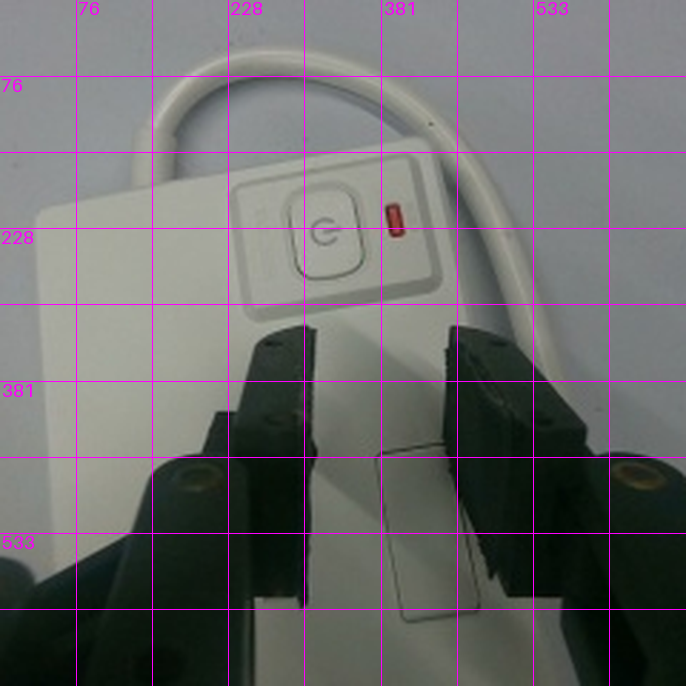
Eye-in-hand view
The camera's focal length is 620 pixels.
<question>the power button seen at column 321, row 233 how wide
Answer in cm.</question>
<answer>1.3 centimetres</answer>
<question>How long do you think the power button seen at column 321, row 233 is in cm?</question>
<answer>1.9 centimetres</answer>
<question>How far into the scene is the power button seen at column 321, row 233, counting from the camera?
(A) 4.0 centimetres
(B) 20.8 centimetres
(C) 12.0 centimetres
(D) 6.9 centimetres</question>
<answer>C</answer>
